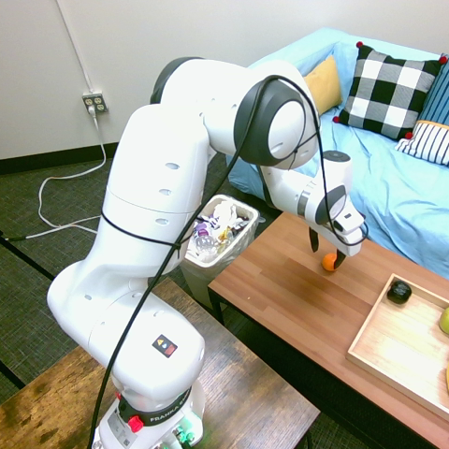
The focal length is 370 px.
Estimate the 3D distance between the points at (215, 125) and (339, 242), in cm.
58.1
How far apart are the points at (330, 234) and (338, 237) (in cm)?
2.8
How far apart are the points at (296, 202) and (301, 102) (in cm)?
38.4
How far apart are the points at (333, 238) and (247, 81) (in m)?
0.598
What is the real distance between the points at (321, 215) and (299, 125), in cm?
37.5
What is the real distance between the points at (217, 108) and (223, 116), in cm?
1.2
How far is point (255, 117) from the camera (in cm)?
42.1
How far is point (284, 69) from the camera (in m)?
0.530
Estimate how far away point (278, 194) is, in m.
0.838
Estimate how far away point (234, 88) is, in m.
0.440
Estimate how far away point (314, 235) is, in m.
1.052
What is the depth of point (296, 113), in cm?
43.9
